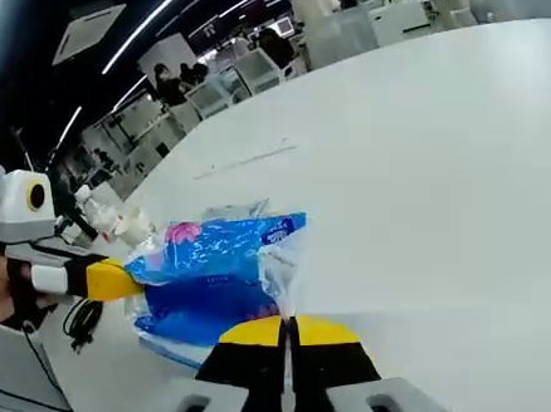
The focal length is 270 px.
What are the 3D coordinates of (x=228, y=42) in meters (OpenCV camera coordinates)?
(-0.660, -2.239, 3.099)

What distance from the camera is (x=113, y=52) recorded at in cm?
363.6

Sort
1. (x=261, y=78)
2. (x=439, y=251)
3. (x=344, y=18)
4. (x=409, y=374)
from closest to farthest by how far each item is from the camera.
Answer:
1. (x=409, y=374)
2. (x=439, y=251)
3. (x=344, y=18)
4. (x=261, y=78)

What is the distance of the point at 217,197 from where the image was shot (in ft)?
1.576

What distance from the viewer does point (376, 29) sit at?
1169mm

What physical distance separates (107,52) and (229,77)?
107.36 inches

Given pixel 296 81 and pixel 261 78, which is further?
pixel 261 78

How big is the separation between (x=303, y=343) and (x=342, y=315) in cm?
12.6

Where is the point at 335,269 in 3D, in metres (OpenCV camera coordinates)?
(0.055, 0.059, 0.235)

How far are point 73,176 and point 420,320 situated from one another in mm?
5870

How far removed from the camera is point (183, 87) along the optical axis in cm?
323.0

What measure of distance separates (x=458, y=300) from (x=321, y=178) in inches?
9.53

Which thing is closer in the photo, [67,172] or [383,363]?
[383,363]

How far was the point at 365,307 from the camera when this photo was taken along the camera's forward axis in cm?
19.1

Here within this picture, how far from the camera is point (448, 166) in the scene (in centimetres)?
24.5

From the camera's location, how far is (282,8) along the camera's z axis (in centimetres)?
264.7

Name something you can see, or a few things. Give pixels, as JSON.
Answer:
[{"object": "black cable", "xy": [83, 320]}]

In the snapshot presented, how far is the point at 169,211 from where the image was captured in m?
0.562
